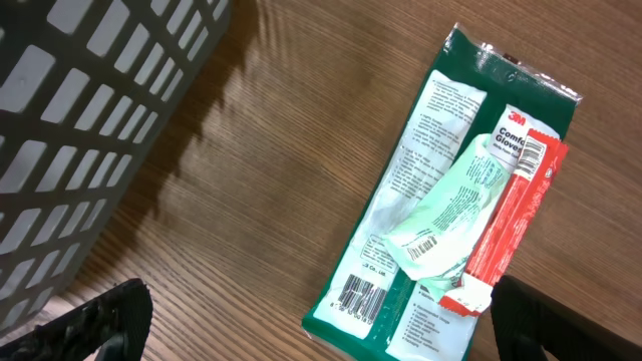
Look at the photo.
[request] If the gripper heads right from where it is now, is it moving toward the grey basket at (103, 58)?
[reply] no
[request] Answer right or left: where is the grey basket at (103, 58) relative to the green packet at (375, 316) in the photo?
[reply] left
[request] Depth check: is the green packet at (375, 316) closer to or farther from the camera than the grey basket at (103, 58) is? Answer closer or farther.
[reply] farther
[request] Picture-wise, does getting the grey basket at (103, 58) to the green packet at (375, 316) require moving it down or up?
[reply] down
